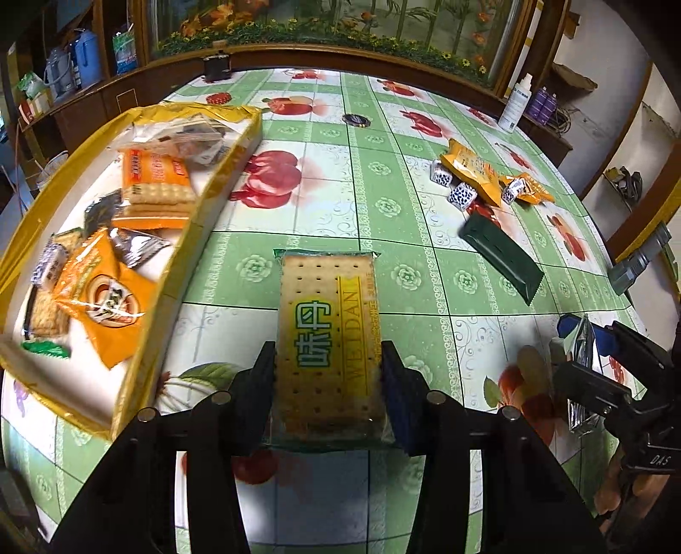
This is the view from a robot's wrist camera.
Input: What's the depth of point (376, 112) in this frame in inches?
Output: 13.0
Input: How far into the scene is the yellow tray @ (204, 213), counting from the camera in inches?
Output: 5.8
Input: Depth to the yellow cracker pack @ (327, 332), please. Use inches.
Output: 4.5
Input: Is it point (402, 165) or point (168, 382) that's farther from the camera?
Output: point (402, 165)
Input: Hey, which is nearer the camera, point (533, 181) or point (399, 410)?
Output: point (399, 410)
Input: Can you tell me which is farther away, point (308, 70) or point (322, 228)?
Output: point (308, 70)
Input: What's the spatial distance between the yellow cracker pack @ (327, 332) and point (168, 382) in inches?
Output: 3.7
Input: What's the length of the vector from point (402, 165) to the yellow tray @ (204, 213) in inches?
Output: 7.9
